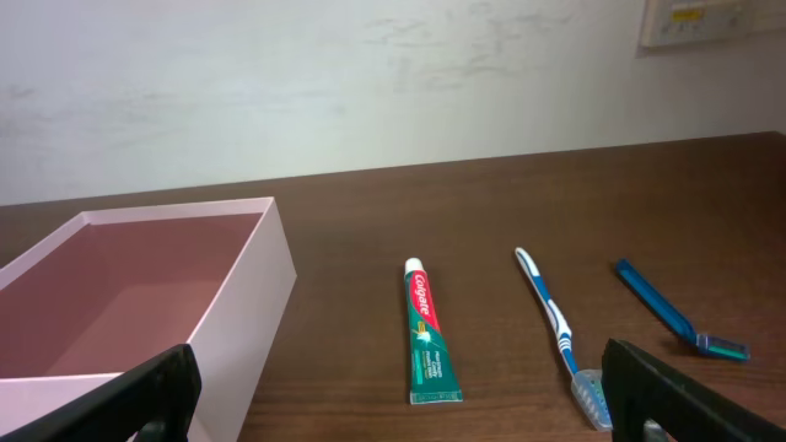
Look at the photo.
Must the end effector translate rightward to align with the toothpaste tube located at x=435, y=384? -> yep
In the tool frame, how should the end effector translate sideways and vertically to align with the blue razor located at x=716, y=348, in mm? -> 223mm right; 121mm down
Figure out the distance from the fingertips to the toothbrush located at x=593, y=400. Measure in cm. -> approx. 4.6cm
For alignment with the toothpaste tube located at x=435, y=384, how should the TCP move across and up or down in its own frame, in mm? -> 30mm right; 143mm down
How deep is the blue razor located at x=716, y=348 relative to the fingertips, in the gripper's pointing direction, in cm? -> approx. 13.9cm
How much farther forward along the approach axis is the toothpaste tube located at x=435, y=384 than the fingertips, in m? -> approx. 0.127m
